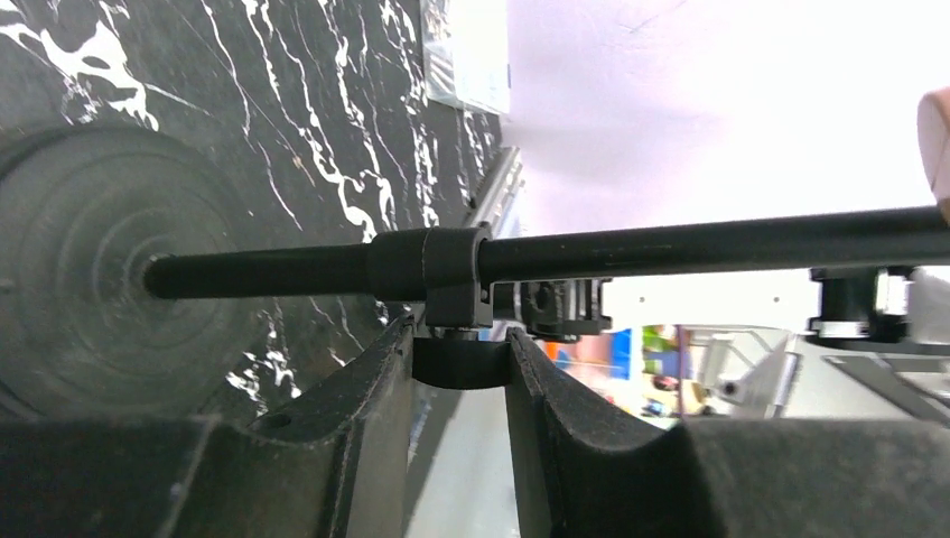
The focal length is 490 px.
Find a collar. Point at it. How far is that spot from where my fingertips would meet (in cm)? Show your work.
Where the fingertips would meet: pixel (458, 331), depth: about 14.9 cm
Collar: pixel (431, 272), depth: about 12.8 cm
Ahead = object depth - fingertip depth = 12.8 - 14.9 = -2.1 cm
Right of the fingertips: about -0.7 cm
Down from the fingertips: about -1.8 cm
Total distance = sqrt(ahead^2 + right^2 + down^2) = sqrt((-2.1)^2 + (-0.7)^2 + (-1.8)^2) = 2.9 cm
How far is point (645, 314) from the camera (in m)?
0.474
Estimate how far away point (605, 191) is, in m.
0.735
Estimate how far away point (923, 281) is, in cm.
38.9
